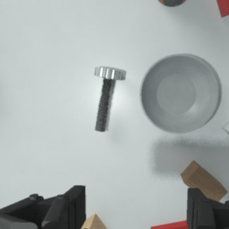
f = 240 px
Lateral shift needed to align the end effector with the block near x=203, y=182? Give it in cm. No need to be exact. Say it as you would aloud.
Right by ten centimetres.
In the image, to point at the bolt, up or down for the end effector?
Up.
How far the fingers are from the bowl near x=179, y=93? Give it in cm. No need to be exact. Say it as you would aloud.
Thirty-one centimetres.
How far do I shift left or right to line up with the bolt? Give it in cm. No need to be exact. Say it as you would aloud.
Left by seven centimetres.
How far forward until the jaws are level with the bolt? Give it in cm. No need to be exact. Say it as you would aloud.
Twenty-seven centimetres.
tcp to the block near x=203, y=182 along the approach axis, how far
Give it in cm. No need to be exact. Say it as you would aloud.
Twenty-six centimetres.
